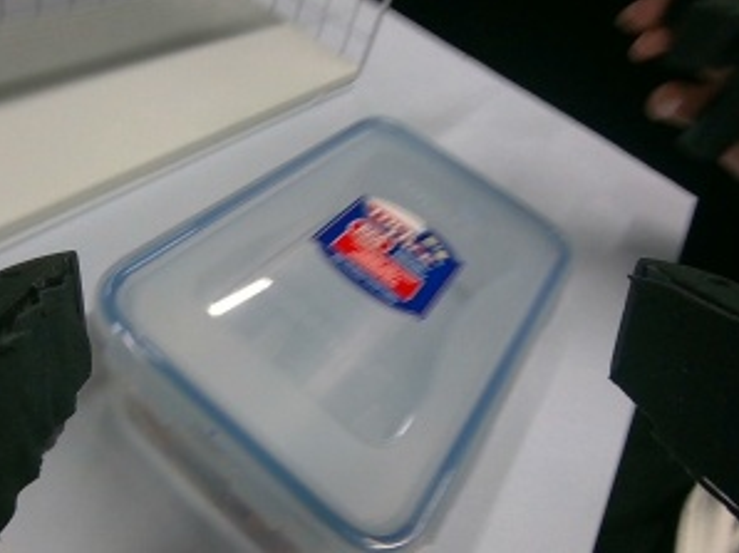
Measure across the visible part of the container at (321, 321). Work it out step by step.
True span ≈ 19.2 cm
Opposite edges: (207, 496), (438, 150)
Span in the image = √((438 - 207)² + (496 - 150)²) = 416 px
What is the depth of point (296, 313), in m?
0.18
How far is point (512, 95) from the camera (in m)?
0.52
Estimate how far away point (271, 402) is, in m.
0.16
